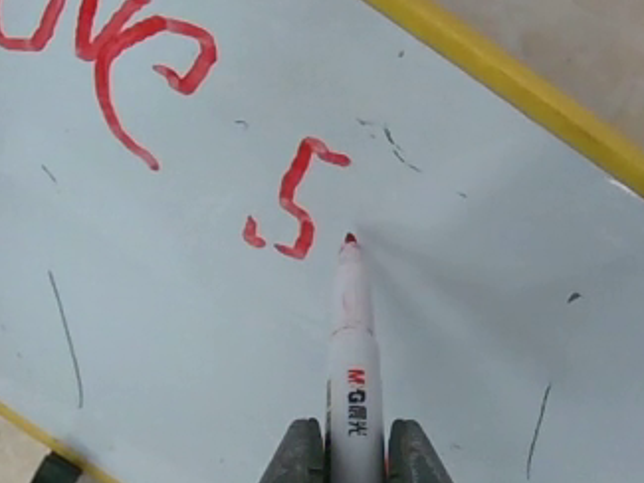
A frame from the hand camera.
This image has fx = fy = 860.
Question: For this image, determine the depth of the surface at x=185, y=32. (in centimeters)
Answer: ~18.1 centimeters

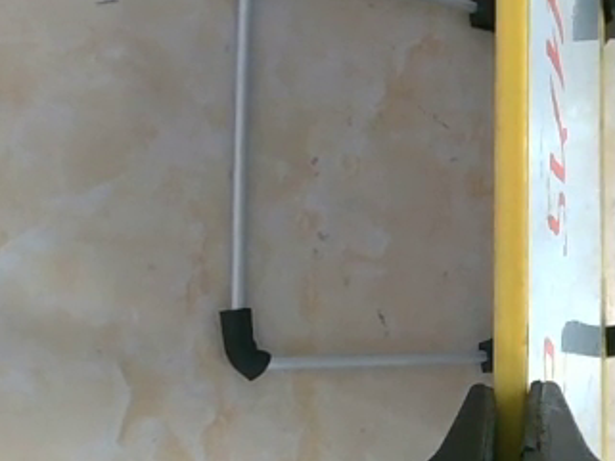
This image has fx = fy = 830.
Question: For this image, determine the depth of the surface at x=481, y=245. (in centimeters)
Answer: ~34.4 centimeters

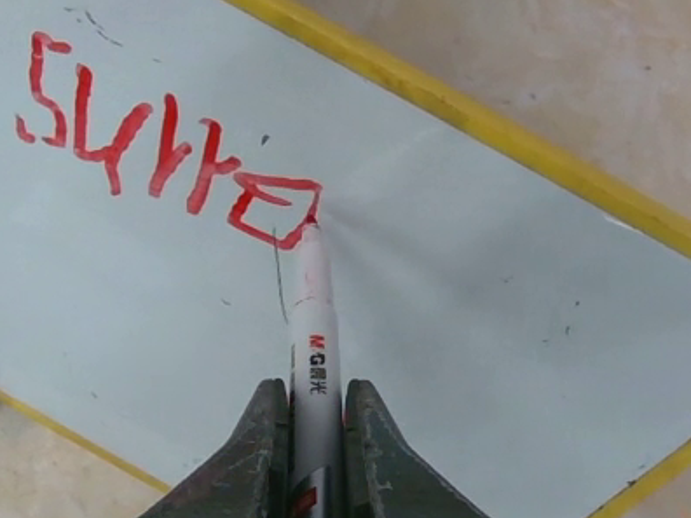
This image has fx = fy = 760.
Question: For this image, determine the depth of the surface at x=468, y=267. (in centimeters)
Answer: ~18.5 centimeters

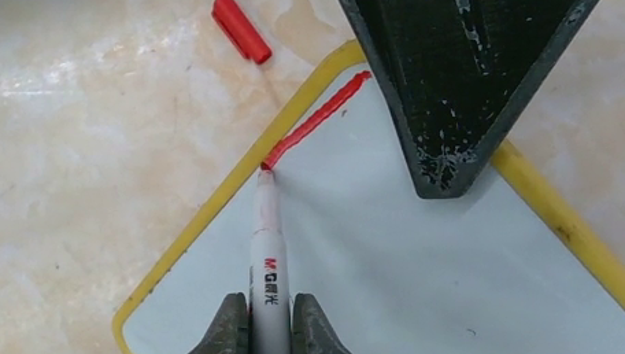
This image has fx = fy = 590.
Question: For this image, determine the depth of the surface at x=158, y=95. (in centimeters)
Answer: ~32.5 centimeters

